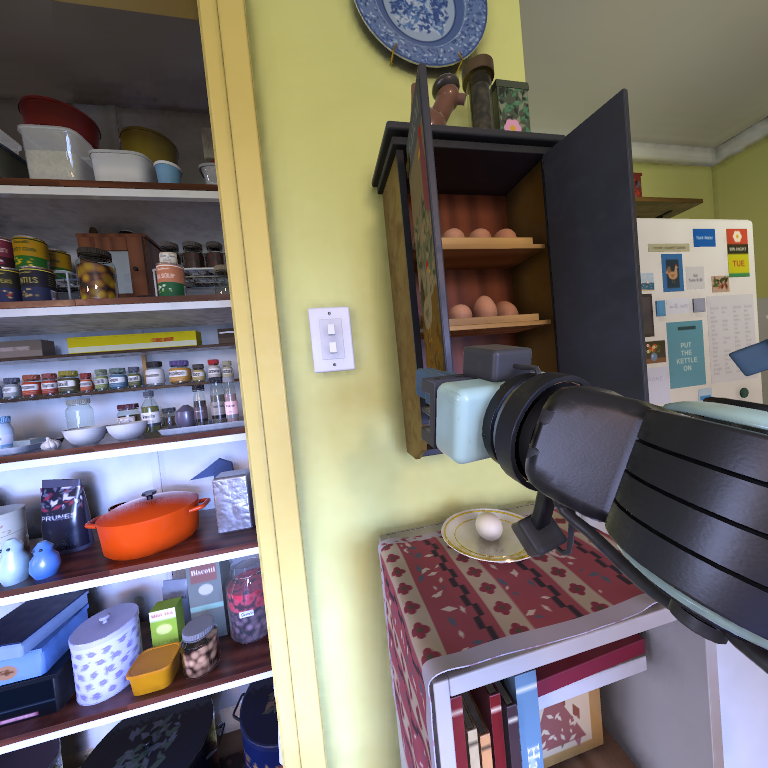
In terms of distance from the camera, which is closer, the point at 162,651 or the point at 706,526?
the point at 706,526

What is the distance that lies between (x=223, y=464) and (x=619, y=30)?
2136 mm

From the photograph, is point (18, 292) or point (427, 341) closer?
point (427, 341)

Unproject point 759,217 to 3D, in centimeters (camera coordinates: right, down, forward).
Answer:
(200.5, -88.9, 158.4)

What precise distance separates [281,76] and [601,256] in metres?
0.61

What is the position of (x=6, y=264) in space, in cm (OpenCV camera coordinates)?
(-114.1, -36.1, 89.7)

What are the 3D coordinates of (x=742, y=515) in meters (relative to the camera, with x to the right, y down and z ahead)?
(0.100, 0.037, 0.083)

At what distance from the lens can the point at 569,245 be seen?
1.502 feet

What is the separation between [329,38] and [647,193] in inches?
77.87

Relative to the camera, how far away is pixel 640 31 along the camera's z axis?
41.02 inches

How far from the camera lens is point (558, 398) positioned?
5.76 inches

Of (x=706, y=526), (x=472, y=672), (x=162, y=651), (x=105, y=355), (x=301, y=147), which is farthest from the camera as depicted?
(x=105, y=355)

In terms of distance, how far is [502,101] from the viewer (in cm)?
52.0

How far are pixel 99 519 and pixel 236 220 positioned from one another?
3.342ft

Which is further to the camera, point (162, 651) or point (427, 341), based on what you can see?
point (162, 651)

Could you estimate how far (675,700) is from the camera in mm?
386

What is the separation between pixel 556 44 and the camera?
3.471 feet

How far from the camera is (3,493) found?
106.8 cm

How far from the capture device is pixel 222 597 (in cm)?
105.2

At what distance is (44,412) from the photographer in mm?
1090

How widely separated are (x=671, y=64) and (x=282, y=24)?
1604 millimetres

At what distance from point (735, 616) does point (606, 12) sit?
66.41 inches

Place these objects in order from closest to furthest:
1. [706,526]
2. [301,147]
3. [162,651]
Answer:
[706,526] → [301,147] → [162,651]
